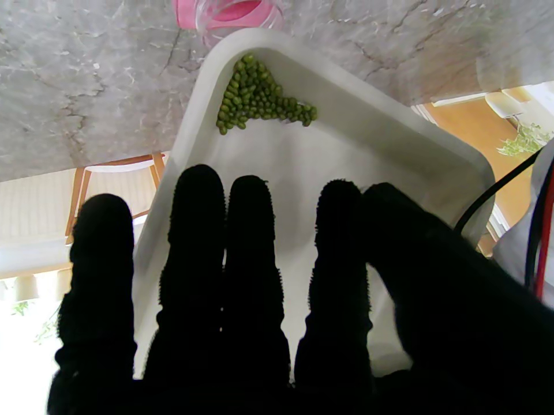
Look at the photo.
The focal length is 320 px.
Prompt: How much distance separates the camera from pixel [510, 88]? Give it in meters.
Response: 0.766 m.

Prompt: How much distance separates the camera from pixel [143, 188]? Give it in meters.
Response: 0.566 m.

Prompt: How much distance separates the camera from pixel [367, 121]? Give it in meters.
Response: 0.209 m.

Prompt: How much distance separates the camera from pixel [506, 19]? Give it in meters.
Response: 0.475 m.

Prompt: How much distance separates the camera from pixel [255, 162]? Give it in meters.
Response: 0.214 m.

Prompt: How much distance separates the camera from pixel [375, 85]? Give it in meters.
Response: 0.565 m.

